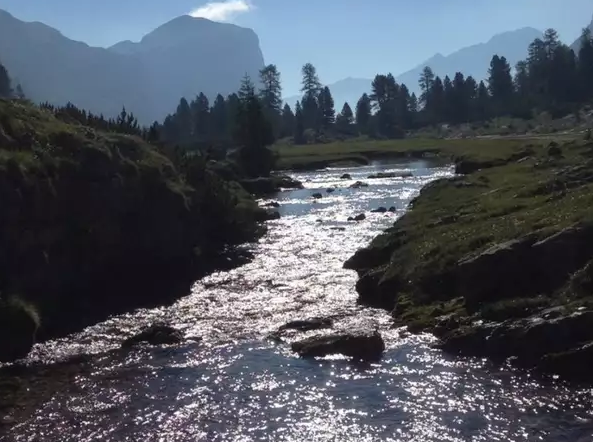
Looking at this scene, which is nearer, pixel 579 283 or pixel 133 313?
pixel 579 283

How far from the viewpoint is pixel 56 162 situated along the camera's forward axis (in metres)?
35.8

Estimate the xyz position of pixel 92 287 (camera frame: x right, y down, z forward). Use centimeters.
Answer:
(-1018, 332, 3578)

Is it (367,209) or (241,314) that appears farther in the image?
(367,209)

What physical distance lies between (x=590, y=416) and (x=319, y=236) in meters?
33.3

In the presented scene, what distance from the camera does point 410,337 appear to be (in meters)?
25.8

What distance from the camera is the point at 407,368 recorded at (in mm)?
22512

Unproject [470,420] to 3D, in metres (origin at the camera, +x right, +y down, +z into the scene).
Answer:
(4.44, 5.10, 18.27)

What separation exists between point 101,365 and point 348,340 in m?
8.56

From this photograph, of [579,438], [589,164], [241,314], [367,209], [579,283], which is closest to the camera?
[579,438]

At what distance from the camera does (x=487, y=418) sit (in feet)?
60.0

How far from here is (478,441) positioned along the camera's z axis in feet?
55.7

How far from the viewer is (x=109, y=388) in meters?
22.2

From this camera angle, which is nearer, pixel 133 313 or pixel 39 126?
pixel 133 313

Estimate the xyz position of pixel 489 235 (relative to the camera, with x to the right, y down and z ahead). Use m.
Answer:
(8.26, 0.62, 30.71)

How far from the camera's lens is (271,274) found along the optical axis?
38.9 meters

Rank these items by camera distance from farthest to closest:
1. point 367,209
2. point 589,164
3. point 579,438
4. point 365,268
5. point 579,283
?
point 367,209
point 589,164
point 365,268
point 579,283
point 579,438

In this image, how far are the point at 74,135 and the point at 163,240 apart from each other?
748 centimetres

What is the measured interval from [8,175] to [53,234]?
3889 millimetres

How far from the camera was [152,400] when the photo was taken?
21.0 meters

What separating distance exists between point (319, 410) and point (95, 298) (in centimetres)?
1835

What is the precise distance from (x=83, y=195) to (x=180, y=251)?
22.8 ft

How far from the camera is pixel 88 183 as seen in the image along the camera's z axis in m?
37.3
